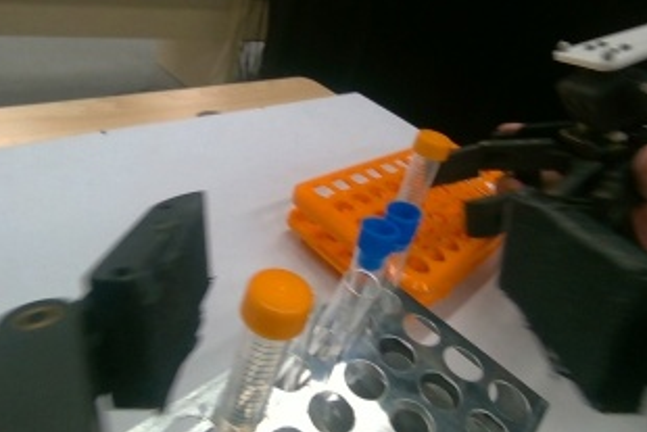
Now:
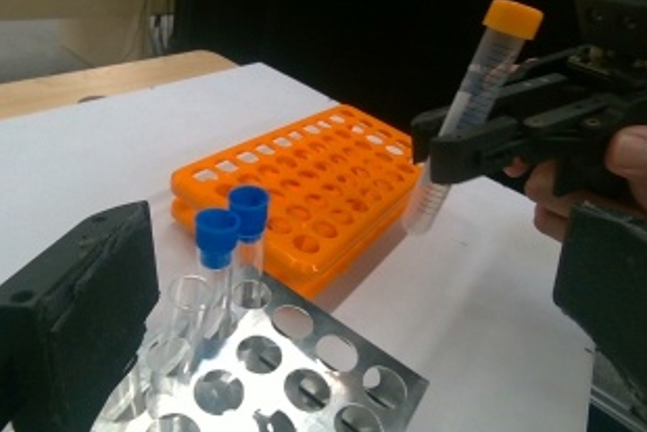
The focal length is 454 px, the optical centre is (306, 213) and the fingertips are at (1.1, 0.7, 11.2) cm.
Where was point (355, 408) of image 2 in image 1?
[483, 414]
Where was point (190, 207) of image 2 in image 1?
[309, 218]
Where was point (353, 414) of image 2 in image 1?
[481, 419]
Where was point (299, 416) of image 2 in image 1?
[433, 414]
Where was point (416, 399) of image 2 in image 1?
[538, 416]
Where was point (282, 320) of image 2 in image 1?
[411, 327]
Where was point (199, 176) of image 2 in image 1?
[318, 191]
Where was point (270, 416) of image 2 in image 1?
[406, 410]
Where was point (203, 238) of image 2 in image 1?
[367, 241]
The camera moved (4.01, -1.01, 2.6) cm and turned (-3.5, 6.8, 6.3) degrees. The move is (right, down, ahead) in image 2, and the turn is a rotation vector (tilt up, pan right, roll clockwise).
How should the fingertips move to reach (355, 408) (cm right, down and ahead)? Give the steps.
In image 1: (483, 414)
Lens distortion: small
Corrected for the turn = (483, 414) rotated by (3.5, -6.8, -6.3) degrees = (438, 358)
Parallax in x = 438 - 355 = 83 px
Pixels from centre = 438 - 306 = 132 px
Depth = (focal length · move right - pixels from centre · move ahead) / parallax = (454 · 4.01 - 132 · 2.6) / 83 = (1820.54 - 343.2) / 83 = 1477.34 / 83 = 17.8 cm
Right of the camera = (x - centre x) · depth / focal length = (355 - 306) · 17.8 / 454 = 1.9 cm
Down from the camera = (y - centre y) · depth / focal length = (408 - 213) · 17.8 / 454 = 7.6 cm
From the fingertips = (right, down, depth) - fingertips = (1.9, 7.6, 17.8) - (1.1, 0.7, 11.2) = (0.8, 6.9, 6.6) cm
Would the fingertips close on that exact spot? no
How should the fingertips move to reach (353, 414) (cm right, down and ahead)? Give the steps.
In image 1: (481, 419)
Lens distortion: small
Corrected for the turn = (481, 419) rotated by (3.5, -6.8, -6.3) degrees = (437, 363)
Parallax in x = 437 - 353 = 84 px
Pixels from centre = 437 - 306 = 131 px
Depth = (focal length · move right - pixels from centre · move ahead) / parallax = (454 · 4.01 - 131 · 2.6) / 84 = (1820.54 - 340.6) / 84 = 1479.94 / 84 = 17.6 cm
Right of the camera = (x - centre x) · depth / focal length = (353 - 306) · 17.6 / 454 = 1.8 cm
Down from the camera = (y - centre y) · depth / focal length = (414 - 213) · 17.6 / 454 = 7.8 cm
From the fingertips = (right, down, depth) - fingertips = (1.8, 7.8, 17.6) - (1.1, 0.7, 11.2) = (0.7, 7.1, 6.4) cm
Would the fingertips close on that exact spot? no
